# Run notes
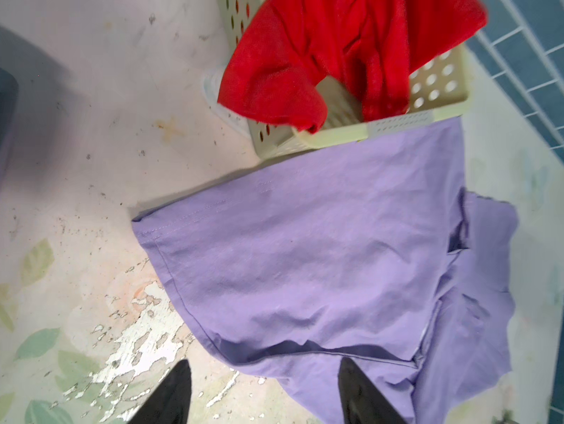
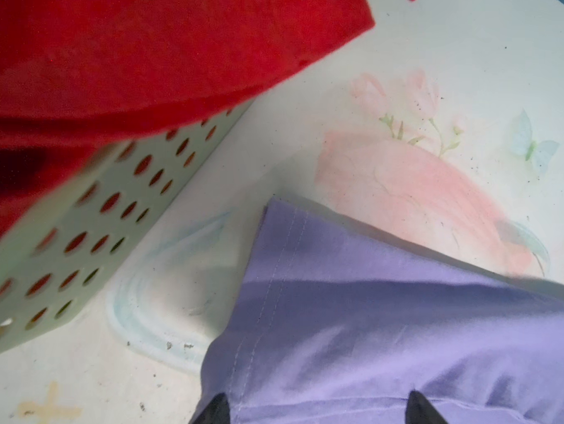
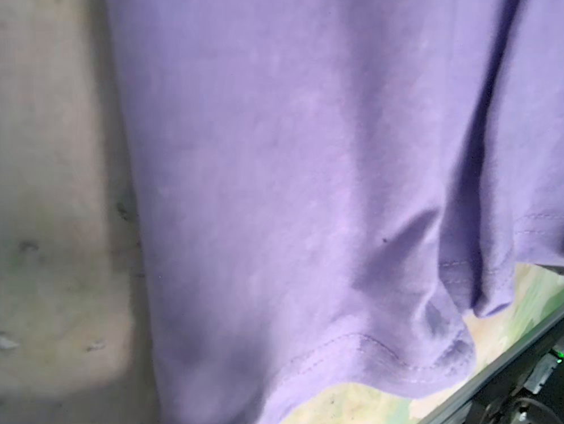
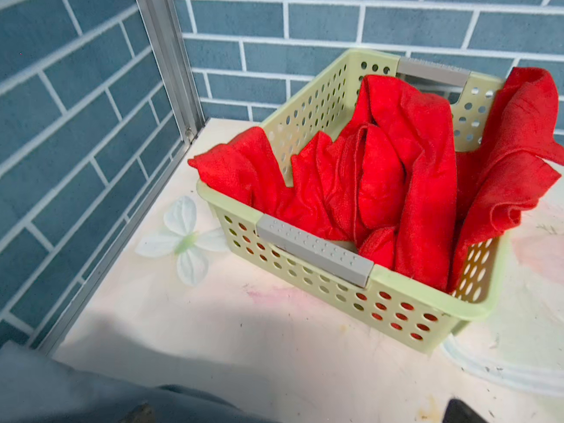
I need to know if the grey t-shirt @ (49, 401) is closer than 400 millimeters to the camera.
yes
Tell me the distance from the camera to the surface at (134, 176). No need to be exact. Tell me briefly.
395 millimeters from the camera.
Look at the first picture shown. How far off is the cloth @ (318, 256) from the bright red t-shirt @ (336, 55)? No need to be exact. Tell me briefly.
I'd say 200 millimeters.
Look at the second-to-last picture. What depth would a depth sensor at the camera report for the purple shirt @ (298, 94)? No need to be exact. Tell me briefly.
Its depth is about 71 millimeters.
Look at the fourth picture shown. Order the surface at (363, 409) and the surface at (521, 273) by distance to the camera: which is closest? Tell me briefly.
The surface at (363, 409) is nearer.
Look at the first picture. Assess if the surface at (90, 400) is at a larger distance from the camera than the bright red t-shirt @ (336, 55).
no
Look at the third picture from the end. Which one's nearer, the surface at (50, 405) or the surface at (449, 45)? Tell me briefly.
That's the surface at (50, 405).
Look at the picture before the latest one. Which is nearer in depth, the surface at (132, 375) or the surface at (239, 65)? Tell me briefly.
The nearer one is the surface at (239, 65).
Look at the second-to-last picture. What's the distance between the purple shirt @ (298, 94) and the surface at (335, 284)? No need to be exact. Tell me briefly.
52 millimeters
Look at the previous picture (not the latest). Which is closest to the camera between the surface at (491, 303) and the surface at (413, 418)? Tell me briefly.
I'd say the surface at (491, 303).
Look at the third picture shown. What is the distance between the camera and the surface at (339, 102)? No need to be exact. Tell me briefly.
The surface at (339, 102) sits about 77 millimeters away.
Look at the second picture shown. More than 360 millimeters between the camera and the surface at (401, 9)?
no
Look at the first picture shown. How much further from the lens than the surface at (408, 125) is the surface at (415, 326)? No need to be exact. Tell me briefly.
The surface at (415, 326) is 104 millimeters farther back.
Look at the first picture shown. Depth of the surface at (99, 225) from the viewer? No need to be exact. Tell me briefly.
Estimated at 174 millimeters.
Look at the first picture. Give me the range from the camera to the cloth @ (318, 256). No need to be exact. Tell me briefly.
About 271 millimeters.
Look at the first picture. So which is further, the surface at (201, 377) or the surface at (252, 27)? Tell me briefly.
The farther one is the surface at (201, 377).
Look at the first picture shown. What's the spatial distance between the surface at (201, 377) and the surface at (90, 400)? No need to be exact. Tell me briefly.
~85 millimeters
